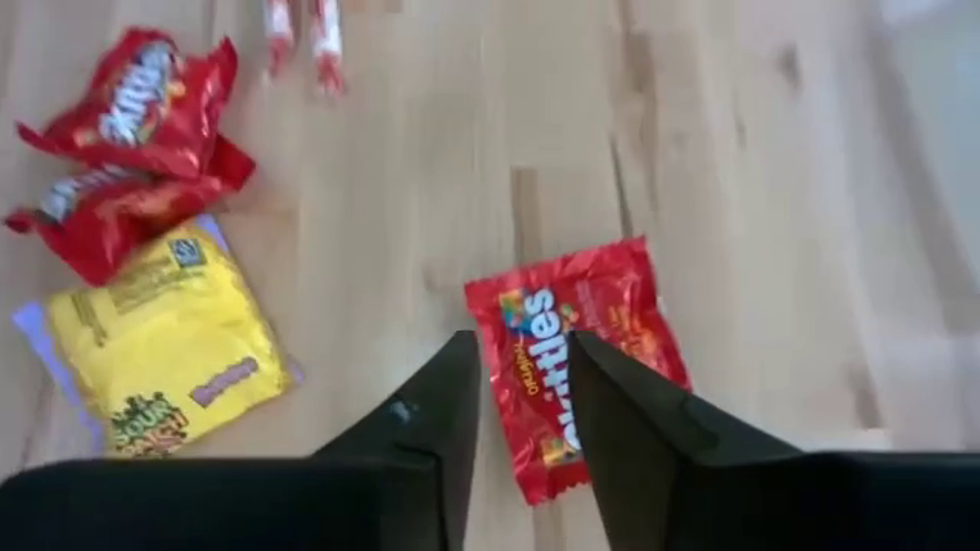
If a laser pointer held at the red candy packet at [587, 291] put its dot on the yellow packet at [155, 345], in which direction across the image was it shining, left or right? left
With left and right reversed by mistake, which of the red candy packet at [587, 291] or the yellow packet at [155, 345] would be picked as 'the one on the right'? the yellow packet
